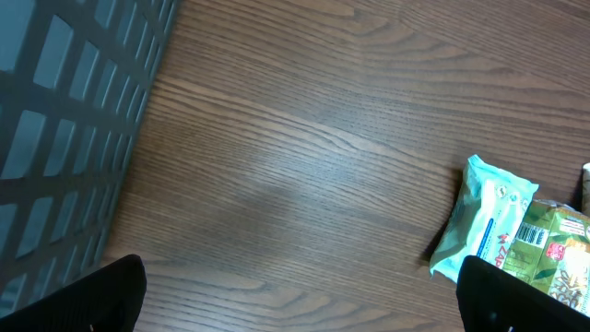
Which way is the teal packet at x=496, y=193 from the gripper, left or right? Reply in plain English.

The teal packet at x=496, y=193? right.

The green packet at x=548, y=259: left or right of the hand? Reply in plain English.

Right!

How far forward must the end effector still travel before its fingertips draw level with the teal packet at x=496, y=193? Reply in plain English.

172 mm in the pointing direction.

How far does the arm still need to advance before the fingertips are even with the green packet at x=548, y=259? Reply in plain English.

Something like 152 mm.

